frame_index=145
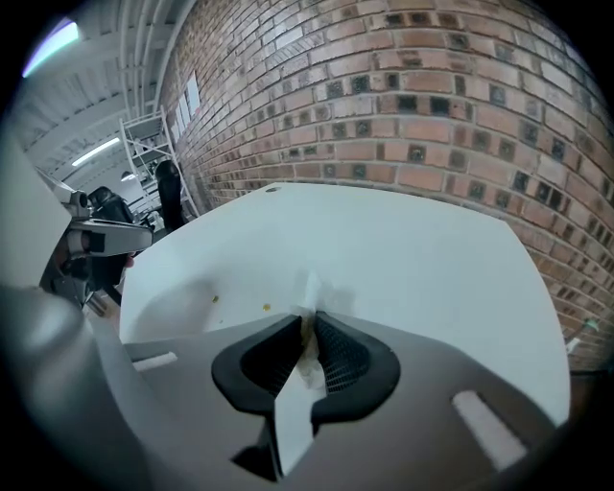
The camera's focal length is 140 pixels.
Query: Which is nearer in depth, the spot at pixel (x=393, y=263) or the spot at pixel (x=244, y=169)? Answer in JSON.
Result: {"estimate": "spot at pixel (x=393, y=263)"}
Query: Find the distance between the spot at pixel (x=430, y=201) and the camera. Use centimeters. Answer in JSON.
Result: {"estimate_cm": 28.6}
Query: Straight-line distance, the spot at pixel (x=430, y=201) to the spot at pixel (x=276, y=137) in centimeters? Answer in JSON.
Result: {"estimate_cm": 55.2}
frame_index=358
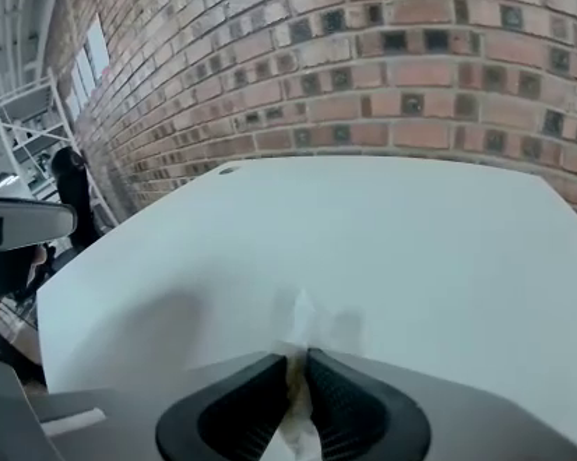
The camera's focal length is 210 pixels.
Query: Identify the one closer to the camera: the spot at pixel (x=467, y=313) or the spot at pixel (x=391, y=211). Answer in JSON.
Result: {"estimate": "spot at pixel (x=467, y=313)"}
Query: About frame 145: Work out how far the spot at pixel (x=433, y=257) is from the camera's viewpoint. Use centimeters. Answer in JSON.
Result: {"estimate_cm": 15.3}
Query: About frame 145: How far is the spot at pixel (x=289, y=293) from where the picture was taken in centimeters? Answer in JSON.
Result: {"estimate_cm": 14.5}
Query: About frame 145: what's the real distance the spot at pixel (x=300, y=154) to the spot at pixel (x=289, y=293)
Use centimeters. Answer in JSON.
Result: {"estimate_cm": 48.3}
